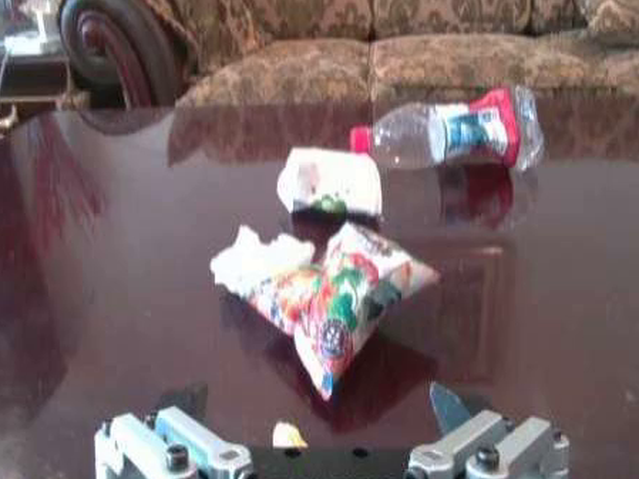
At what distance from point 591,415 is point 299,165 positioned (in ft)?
0.979

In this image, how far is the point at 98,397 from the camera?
0.315m

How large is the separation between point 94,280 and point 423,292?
11.98 inches

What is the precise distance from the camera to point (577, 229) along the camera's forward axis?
47.2 centimetres

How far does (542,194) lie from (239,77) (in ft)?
3.125

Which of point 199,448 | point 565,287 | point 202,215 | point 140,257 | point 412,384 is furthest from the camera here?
point 202,215

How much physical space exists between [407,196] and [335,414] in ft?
0.938

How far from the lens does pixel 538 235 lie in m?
0.468

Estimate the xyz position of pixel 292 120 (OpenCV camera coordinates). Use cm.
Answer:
(-4.7, -15.3, 79.3)

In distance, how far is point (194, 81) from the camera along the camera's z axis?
4.422 ft

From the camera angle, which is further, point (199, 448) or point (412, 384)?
point (412, 384)

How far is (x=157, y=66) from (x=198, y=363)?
1.118 m

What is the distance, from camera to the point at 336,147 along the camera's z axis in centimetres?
68.6

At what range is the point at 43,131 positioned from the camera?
0.793 meters

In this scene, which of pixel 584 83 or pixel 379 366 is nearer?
pixel 379 366

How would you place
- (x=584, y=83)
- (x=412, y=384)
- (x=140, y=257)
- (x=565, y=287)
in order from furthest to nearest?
1. (x=584, y=83)
2. (x=140, y=257)
3. (x=565, y=287)
4. (x=412, y=384)

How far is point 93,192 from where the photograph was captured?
0.590 metres

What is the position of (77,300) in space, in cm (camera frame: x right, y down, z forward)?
(-22.0, 4.2, 40.6)

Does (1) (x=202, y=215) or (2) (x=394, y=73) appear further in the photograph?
(2) (x=394, y=73)

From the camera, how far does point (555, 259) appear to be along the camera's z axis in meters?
0.431

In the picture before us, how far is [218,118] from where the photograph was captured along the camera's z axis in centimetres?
82.2

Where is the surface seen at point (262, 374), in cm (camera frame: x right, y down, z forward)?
(-4.1, 7.3, 32.9)

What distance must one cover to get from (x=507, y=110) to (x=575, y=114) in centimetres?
27.1
